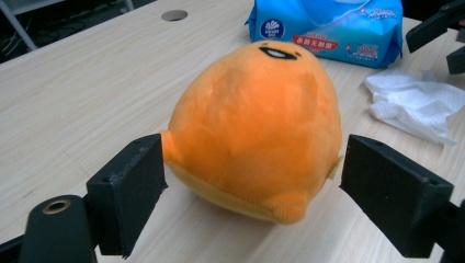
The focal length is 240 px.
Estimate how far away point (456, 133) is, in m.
0.251
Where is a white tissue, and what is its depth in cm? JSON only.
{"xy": [416, 103], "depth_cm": 25.4}
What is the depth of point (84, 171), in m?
0.231
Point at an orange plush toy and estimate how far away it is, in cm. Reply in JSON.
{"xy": [250, 139], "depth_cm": 13.6}
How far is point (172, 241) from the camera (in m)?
0.188
